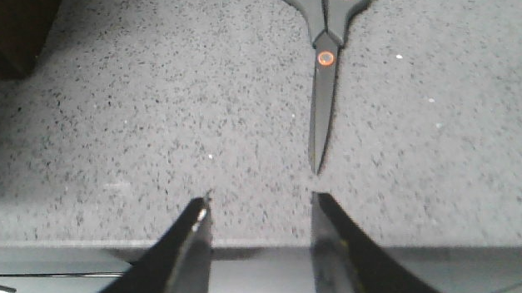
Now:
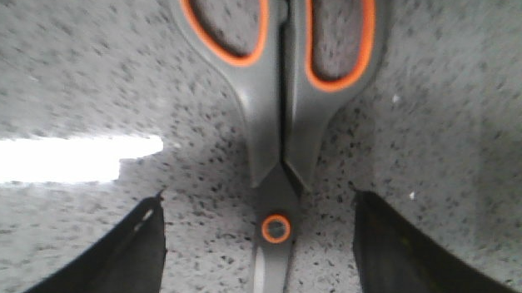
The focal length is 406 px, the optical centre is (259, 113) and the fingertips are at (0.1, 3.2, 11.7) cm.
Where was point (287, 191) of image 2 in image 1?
[330, 42]
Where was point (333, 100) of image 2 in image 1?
[349, 2]
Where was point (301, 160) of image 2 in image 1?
[336, 26]
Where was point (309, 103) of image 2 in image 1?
[337, 4]
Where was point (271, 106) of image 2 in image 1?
[319, 7]
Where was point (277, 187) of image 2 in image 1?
[325, 40]
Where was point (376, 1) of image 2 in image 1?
out of view
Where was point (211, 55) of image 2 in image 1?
out of view
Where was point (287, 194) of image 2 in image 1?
[330, 43]
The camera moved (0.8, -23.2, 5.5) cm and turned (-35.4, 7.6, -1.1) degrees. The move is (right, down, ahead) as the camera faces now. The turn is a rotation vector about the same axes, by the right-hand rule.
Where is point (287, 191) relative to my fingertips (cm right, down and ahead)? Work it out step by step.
In image 1: (330, 42)
Lens distortion: small
With the camera's turn undone = (330, 42) rotated by (35.4, -7.6, 1.1) degrees = (295, -291)
Disparity in y = -291 − 191 = -482 px
Pixels from centre = -291 − 113 = -404 px
Depth = (focal length × move down − pixels from centre × move ahead) / disparity = (406 × (-23.2) − (-404) × 5.5) / (-482) = (-9419.2 − (-2222)) / (-482) = -7197.2 / (-482) = 14.9 cm
Right of the camera = (x − centre x) × depth / focal length = (287 − 259) × 14.9 / 406 = 1.0 cm
Down from the camera = (y − centre y) × depth / focal length = (191 − 113) × 14.9 / 406 = 2.9 cm
From the fingertips = (right, down, depth) − fingertips = (1.0, 2.9, 14.9) − (0.1, 3.2, 11.7) = (0.9, -0.3, 3.2) cm
Between the fingers? no
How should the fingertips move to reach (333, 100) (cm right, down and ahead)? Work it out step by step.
In image 1: (349, 2)
Lens distortion: small
With the camera's turn undone = (349, 2) rotated by (35.4, -7.6, 1.1) degrees = (329, -370)
Disparity in y = -370 − 100 = -470 px
Pixels from centre = -370 − 113 = -483 px
Depth = (focal length × move down − pixels from centre × move ahead) / disparity = (406 × (-23.2) − (-483) × 5.5) / (-470) = (-9419.2 − (-2656.5)) / (-470) = -6762.7 / (-470) = 14.4 cm
Right of the camera = (x − centre x) × depth / focal length = (333 − 259) × 14.4 / 406 = 2.6 cm
Down from the camera = (y − centre y) × depth / focal length = (100 − 113) × 14.4 / 406 = -0.5 cm
From the fingertips = (right, down, depth) − fingertips = (2.6, -0.5, 14.4) − (0.1, 3.2, 11.7) = (2.5, -3.7, 2.7) cm
Between the fingers? no
